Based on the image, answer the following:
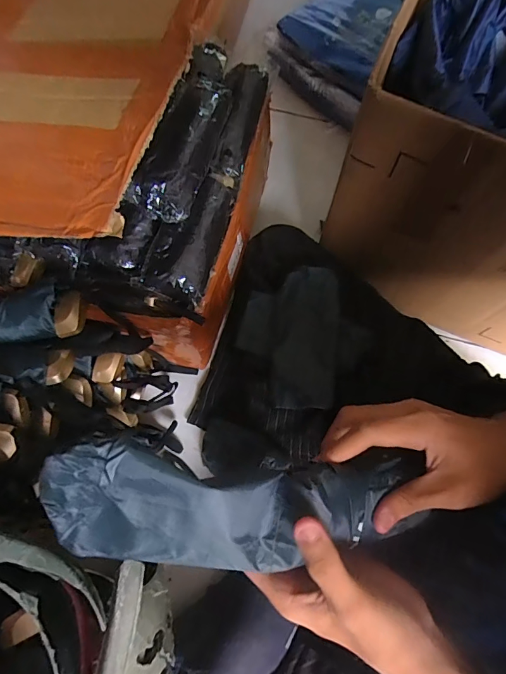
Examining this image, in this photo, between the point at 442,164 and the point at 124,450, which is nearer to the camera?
the point at 124,450

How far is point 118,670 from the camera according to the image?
8.79 inches

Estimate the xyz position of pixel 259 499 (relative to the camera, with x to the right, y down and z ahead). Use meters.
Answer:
(0.004, 0.097, 0.238)

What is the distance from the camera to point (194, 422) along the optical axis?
1.912 feet

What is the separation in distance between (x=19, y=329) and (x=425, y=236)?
0.46 meters

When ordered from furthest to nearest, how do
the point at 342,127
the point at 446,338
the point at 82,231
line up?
the point at 342,127 → the point at 446,338 → the point at 82,231

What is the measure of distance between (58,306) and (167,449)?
26.2cm

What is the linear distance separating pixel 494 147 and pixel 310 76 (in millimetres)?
543

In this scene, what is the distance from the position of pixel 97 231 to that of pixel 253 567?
0.26 metres

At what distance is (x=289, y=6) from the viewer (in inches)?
38.44

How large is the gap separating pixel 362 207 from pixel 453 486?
0.34 m

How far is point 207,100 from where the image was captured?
469mm

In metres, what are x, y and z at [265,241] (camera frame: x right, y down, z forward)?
(0.017, -0.133, 0.557)

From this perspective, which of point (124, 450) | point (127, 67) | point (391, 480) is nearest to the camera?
point (124, 450)

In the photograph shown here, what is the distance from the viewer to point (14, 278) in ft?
1.50

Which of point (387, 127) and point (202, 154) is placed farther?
point (202, 154)

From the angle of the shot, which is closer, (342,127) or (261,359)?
(261,359)

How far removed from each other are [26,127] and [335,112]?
23.67 inches

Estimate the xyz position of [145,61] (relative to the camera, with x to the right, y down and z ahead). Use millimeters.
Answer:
(-100, -255, 369)

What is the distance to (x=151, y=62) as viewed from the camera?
36.6 centimetres

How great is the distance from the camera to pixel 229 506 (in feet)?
0.75

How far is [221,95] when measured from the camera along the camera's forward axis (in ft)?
1.59

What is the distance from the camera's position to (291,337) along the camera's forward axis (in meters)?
0.49
